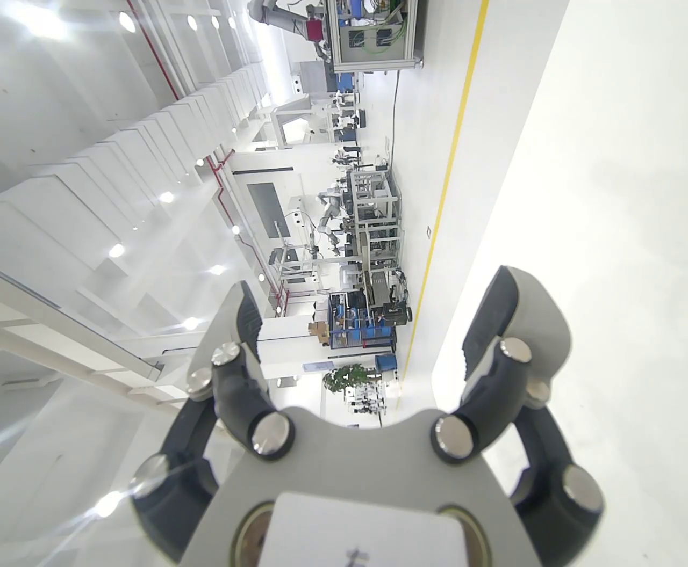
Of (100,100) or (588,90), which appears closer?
(588,90)

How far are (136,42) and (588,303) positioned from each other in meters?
5.95

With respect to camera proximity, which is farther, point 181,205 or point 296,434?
point 181,205

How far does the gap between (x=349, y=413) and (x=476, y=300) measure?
23.299 ft

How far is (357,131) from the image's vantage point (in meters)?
6.23

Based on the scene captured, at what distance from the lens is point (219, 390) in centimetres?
7.1

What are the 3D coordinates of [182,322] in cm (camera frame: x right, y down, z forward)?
(-355.1, 111.8, 465.9)

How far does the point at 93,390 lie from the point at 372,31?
577.4 centimetres

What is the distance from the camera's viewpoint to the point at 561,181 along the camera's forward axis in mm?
251

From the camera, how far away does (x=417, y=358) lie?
378.6cm

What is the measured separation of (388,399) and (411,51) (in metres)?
6.50

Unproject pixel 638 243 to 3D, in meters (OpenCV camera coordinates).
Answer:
(0.214, -0.017, 0.187)

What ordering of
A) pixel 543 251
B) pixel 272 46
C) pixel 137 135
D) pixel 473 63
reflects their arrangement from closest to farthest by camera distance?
pixel 543 251
pixel 473 63
pixel 137 135
pixel 272 46

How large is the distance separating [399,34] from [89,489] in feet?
22.27

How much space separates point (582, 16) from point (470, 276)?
0.36 m

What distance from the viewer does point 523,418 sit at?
7.8 centimetres

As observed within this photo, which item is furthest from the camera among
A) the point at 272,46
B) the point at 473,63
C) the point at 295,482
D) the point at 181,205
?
the point at 272,46

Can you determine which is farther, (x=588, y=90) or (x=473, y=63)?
(x=473, y=63)

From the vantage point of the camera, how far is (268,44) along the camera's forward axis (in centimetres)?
558.4

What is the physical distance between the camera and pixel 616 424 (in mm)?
215

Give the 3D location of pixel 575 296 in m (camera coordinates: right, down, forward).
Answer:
(0.218, 0.032, 0.248)

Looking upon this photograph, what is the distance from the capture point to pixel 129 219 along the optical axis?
329.4 cm

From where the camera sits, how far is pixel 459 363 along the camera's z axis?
0.57 metres
